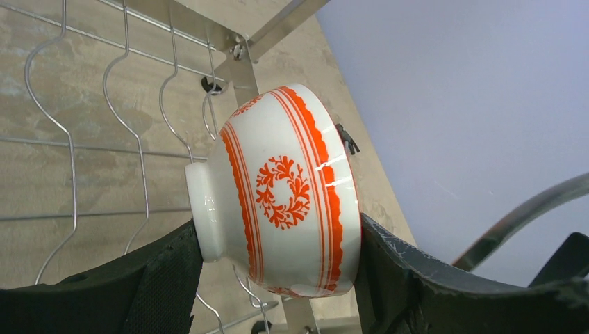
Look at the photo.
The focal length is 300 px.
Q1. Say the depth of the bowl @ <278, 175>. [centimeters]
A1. approx. 10.7 cm

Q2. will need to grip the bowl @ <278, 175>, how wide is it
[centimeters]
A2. approx. 6.4 cm

